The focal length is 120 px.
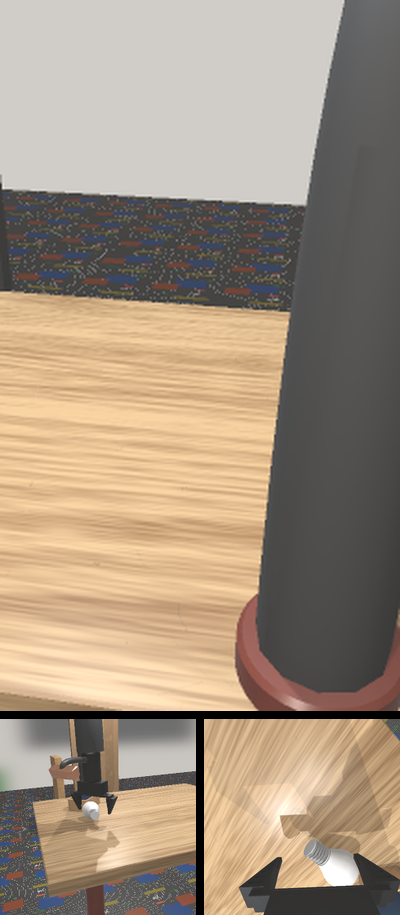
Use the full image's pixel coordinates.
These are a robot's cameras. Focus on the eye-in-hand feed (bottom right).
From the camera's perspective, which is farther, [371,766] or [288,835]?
[288,835]

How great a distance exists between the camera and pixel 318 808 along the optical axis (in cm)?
15.6

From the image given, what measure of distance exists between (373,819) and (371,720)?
0.116 metres

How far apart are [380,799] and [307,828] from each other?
0.106m

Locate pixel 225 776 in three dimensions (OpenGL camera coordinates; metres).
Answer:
(-0.090, 0.048, -0.149)

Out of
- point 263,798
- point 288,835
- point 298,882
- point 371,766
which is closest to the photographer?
point 371,766

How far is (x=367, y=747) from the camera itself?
0.400 feet

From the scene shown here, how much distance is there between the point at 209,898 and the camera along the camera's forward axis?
254mm

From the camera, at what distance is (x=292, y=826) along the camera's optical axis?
0.171 meters

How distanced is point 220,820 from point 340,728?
18.9cm

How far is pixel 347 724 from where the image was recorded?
0.379ft

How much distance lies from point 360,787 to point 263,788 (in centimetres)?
12.2

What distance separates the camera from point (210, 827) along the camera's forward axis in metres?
0.182

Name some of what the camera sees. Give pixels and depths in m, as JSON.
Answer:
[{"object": "bulb", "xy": [333, 863], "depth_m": 0.143}]

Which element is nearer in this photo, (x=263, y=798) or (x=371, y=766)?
(x=371, y=766)

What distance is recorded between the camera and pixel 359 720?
0.371 ft

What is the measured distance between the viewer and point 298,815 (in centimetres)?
16.3

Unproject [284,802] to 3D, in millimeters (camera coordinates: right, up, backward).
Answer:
(-22, 18, -157)
